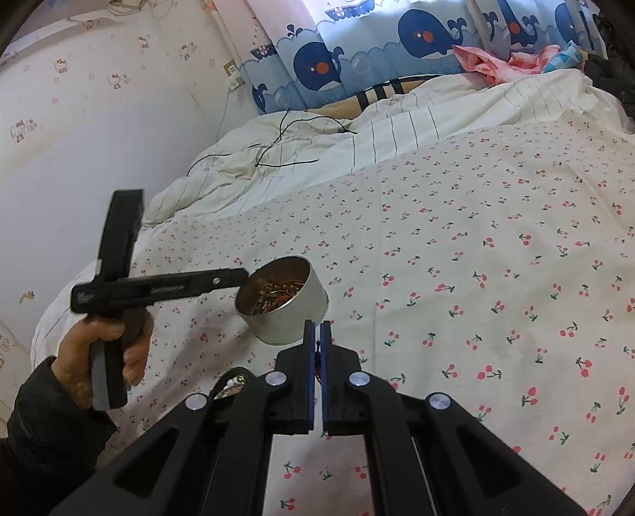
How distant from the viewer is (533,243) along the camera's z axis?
0.18 m

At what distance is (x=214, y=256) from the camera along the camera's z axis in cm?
49.9

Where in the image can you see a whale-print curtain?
(379, 43)

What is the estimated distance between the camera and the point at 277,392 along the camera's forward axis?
7.1cm

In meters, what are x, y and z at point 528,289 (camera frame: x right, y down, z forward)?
(0.174, 0.024, 0.156)

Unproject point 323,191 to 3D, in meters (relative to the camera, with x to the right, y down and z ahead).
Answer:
(0.012, -0.134, 0.504)

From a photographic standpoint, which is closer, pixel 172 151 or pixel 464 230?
pixel 464 230

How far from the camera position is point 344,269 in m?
0.31

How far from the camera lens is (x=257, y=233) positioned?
487 millimetres

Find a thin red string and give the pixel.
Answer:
[317, 354]

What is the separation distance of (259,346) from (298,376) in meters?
0.20

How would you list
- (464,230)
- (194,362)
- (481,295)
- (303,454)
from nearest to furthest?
1. (303,454)
2. (481,295)
3. (464,230)
4. (194,362)

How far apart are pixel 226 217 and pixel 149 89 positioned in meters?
0.86

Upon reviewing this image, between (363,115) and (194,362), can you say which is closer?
(194,362)

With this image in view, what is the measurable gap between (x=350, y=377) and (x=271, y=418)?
2.9cm

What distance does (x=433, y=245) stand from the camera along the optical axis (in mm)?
254

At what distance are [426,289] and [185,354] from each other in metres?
0.33

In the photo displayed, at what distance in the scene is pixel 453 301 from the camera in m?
0.19

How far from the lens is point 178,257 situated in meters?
0.57
